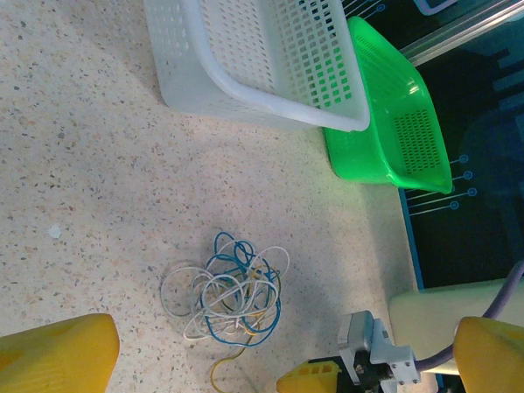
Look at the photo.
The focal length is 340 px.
How far away is the white basket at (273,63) from the hand's fingertips?
440 mm
